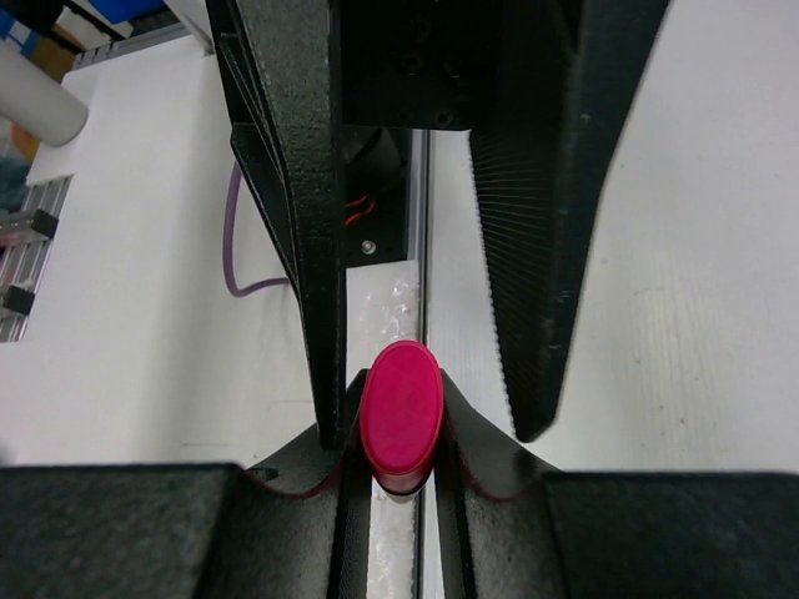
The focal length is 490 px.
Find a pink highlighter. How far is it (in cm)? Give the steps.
Location: (403, 389)
Opposite edges: (387, 491), (414, 342)
Apparent size = sqrt((414 - 387)^2 + (491 - 342)^2) = 151 px
True size: about 2.9 cm
Depth = focal length * true size / apparent size = 490 * 2.9 / 151 = 9.4 cm
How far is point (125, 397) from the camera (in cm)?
50.6
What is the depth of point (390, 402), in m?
0.094
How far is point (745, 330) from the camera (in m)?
0.348
